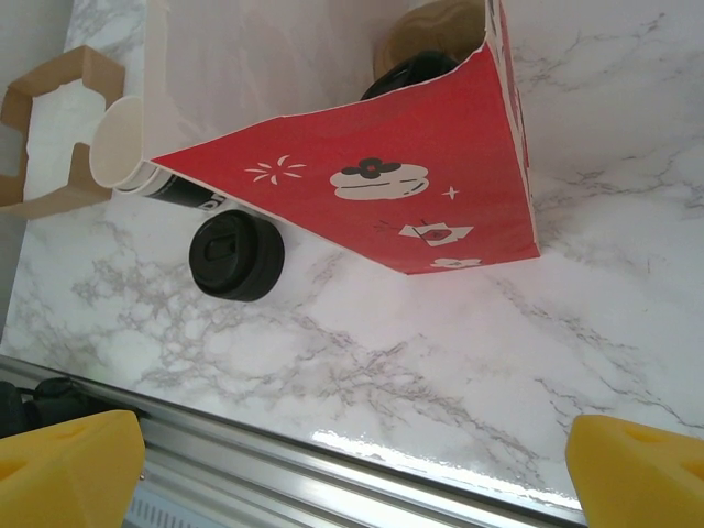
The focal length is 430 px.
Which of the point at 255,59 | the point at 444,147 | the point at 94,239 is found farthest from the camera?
the point at 94,239

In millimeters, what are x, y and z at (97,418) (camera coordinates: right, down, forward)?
(-51, 30, 86)

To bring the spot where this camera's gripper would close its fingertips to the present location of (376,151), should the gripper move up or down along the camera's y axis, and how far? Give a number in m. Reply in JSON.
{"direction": "up", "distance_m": 0.074}

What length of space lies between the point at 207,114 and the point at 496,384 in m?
0.271

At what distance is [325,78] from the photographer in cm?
28.2

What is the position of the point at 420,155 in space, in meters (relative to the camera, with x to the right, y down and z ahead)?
(0.023, -0.038, 0.147)

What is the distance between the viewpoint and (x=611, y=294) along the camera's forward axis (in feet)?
0.986

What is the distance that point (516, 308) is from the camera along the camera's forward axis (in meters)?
0.328

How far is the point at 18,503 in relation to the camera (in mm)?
62

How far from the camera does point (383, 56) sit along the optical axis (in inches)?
14.47

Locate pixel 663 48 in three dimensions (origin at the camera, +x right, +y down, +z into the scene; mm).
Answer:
(225, -158, 310)

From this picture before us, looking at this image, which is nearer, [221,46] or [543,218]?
[221,46]

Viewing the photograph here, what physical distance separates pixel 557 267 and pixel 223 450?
35.6 centimetres

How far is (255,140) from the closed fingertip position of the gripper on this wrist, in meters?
0.088

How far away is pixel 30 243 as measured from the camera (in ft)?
2.215

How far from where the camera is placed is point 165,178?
15.61 inches

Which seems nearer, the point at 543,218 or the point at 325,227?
the point at 325,227

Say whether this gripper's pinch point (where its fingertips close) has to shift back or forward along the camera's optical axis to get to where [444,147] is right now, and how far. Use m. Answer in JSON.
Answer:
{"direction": "forward", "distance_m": 0.049}

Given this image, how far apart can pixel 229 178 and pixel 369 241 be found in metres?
0.113

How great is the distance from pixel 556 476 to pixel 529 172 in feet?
0.736

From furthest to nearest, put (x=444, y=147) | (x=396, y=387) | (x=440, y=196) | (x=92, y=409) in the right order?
1. (x=92, y=409)
2. (x=396, y=387)
3. (x=440, y=196)
4. (x=444, y=147)

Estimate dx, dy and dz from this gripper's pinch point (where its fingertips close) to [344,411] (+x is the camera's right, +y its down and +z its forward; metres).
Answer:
(-0.007, 0.091, 0.287)

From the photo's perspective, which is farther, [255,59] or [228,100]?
[255,59]

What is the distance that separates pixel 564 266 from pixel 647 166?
89mm

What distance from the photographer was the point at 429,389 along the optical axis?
0.348 m

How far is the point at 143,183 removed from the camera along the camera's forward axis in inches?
15.20

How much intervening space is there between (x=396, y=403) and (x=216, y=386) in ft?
0.664
